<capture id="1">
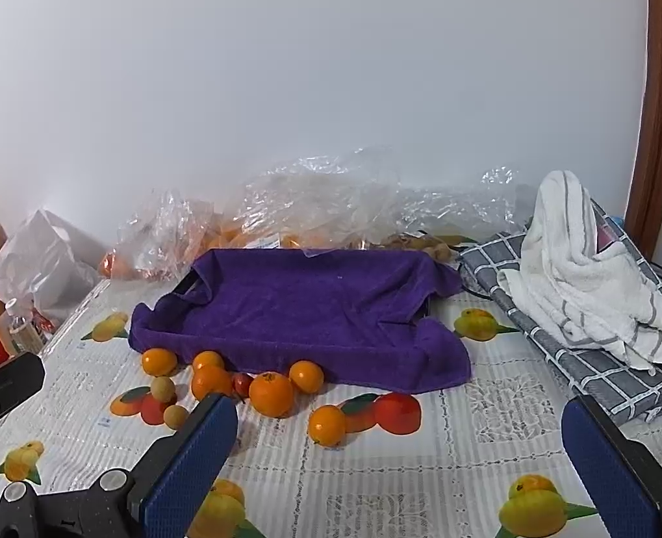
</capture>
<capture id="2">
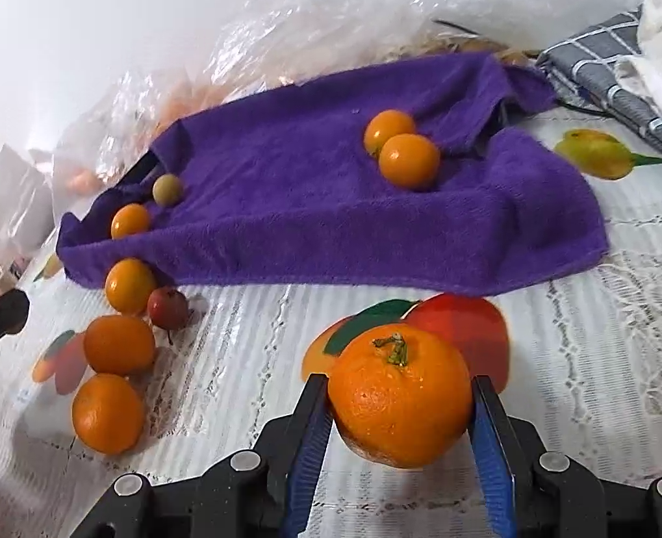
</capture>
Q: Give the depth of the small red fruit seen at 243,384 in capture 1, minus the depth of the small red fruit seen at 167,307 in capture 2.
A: 0.171m.
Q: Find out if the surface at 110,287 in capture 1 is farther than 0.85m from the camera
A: No.
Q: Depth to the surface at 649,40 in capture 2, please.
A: Around 0.197m.
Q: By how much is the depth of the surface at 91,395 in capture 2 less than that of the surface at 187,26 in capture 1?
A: 0.379m.
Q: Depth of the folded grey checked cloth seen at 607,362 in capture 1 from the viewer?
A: Around 0.318m.
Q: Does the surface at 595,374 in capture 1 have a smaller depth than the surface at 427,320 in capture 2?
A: No.
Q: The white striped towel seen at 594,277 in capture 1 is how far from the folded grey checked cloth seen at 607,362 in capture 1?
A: Around 0.089m.
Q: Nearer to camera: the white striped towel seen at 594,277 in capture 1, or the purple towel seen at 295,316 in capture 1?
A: The white striped towel.
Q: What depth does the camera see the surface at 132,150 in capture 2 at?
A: Around 0.399m.
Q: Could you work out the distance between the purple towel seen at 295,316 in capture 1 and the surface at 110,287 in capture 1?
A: Around 0.355m.
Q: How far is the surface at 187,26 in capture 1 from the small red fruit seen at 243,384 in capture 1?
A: Around 0.546m.
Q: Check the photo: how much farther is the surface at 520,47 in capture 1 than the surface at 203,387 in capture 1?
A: Around 0.132m.
